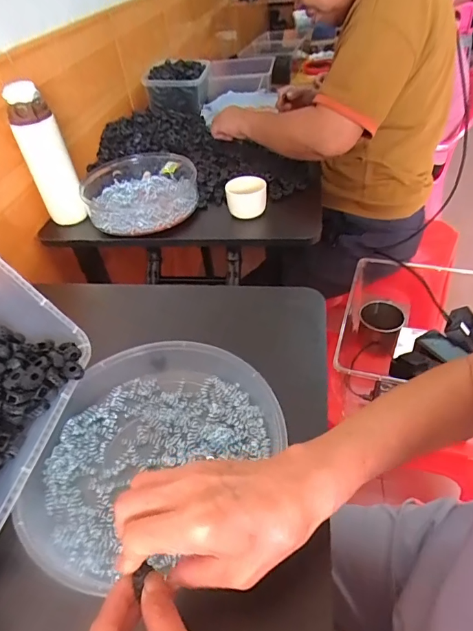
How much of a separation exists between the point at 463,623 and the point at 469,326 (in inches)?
24.29

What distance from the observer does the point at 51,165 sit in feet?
2.206

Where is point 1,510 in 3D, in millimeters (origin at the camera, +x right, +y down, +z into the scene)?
(-186, 154, 328)

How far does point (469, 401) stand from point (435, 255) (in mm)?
886

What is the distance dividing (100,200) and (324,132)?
1.383 ft

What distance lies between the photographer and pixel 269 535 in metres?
0.240

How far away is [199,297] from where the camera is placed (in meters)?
0.560

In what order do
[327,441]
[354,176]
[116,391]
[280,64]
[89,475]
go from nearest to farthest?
1. [327,441]
2. [89,475]
3. [116,391]
4. [354,176]
5. [280,64]

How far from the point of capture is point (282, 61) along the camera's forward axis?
1949mm

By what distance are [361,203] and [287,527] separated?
0.787m

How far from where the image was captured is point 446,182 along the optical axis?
169.8 cm

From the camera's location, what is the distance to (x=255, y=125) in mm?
836

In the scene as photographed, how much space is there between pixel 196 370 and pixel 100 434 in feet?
0.387

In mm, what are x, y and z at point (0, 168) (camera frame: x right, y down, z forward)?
(-400, -250, 701)

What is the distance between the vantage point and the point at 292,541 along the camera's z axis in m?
0.245

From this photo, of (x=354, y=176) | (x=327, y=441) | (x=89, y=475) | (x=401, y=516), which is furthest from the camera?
(x=354, y=176)

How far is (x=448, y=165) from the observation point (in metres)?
1.603

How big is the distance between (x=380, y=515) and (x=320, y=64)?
2.555m

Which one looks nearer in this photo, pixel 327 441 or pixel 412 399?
pixel 327 441

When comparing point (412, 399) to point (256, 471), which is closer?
point (256, 471)

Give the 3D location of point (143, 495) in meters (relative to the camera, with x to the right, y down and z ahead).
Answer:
(-0.056, 0.108, 0.248)

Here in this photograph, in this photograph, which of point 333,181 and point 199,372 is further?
point 333,181

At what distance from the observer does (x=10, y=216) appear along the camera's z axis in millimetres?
727
